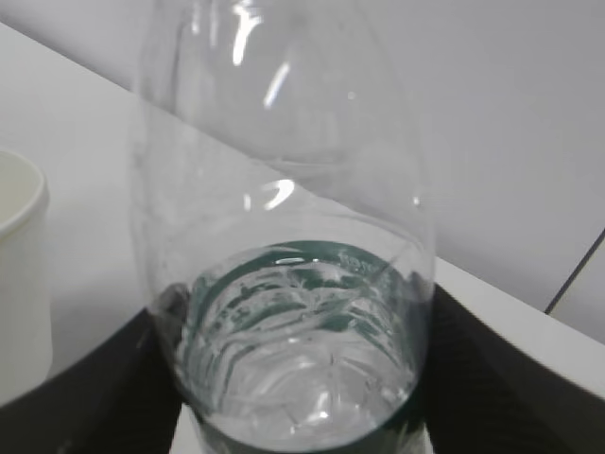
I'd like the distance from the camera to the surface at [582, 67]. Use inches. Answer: About 11.5 inches from the camera.
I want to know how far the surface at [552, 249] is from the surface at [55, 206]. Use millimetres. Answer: About 369 millimetres.
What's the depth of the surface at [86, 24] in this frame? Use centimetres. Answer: Roughly 53.6 centimetres from the viewpoint.
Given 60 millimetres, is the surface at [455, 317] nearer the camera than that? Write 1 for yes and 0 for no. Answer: 0
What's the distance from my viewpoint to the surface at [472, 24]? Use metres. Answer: 0.315 metres.
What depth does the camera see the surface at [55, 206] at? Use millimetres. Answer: Approximately 343 millimetres.
